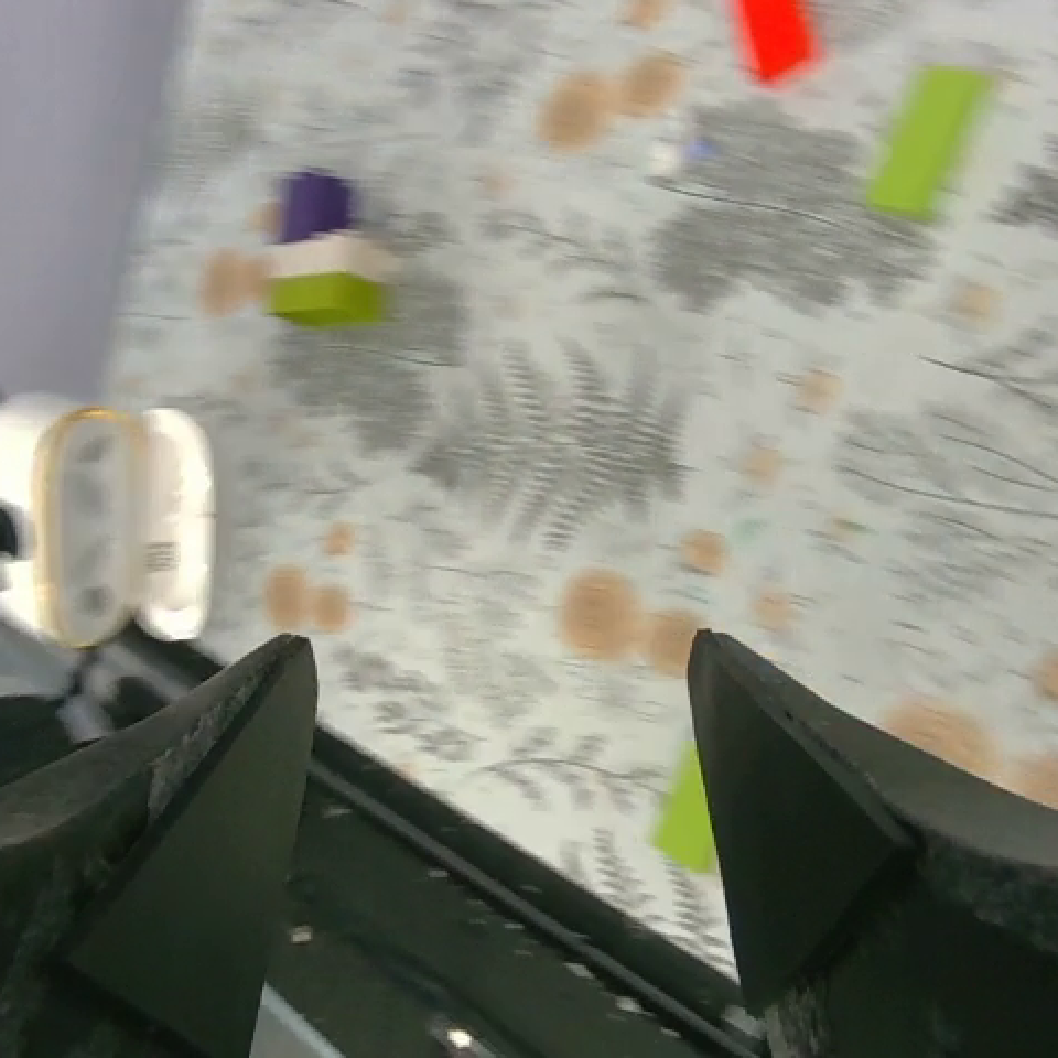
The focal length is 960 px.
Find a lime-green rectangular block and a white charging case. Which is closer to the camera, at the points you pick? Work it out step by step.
Lime-green rectangular block: pixel (946, 89), depth: about 34.2 cm
White charging case: pixel (95, 472), depth: about 19.5 cm
Compare the depths: 19.5 < 34.2
Closer: white charging case
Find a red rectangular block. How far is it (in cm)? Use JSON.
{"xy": [772, 60], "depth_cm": 38.6}
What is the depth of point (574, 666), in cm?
42.7
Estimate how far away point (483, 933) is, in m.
0.446
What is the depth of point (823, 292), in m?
0.369
